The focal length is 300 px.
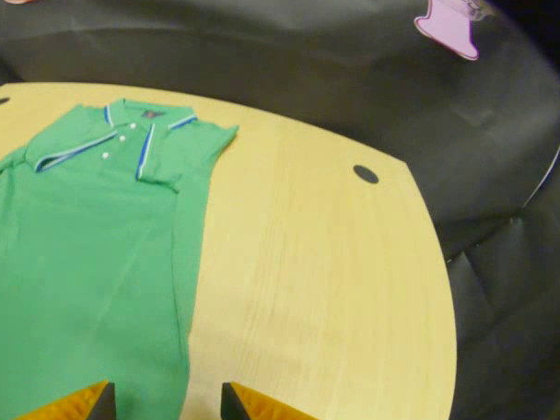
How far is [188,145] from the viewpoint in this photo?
44.5 cm

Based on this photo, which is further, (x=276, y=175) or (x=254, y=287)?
(x=276, y=175)

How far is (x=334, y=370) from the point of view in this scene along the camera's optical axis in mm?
241

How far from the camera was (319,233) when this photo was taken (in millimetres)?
375

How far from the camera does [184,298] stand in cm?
24.5

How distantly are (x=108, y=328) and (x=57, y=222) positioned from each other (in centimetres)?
15.8

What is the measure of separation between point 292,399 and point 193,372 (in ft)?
0.301

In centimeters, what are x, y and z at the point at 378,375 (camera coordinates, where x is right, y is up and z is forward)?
(11.8, -17.6, 25.1)

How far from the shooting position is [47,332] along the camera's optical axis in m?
0.171

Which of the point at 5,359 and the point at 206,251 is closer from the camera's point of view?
the point at 5,359

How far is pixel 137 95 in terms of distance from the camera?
0.579m

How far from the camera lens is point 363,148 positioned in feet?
2.163

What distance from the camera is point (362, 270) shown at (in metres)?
0.352

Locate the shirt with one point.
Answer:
(60, 267)

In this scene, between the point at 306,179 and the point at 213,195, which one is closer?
the point at 213,195

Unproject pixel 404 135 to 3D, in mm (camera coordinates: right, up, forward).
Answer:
(313, 204, 645)

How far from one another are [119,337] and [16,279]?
131 millimetres

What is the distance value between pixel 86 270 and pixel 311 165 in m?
0.397
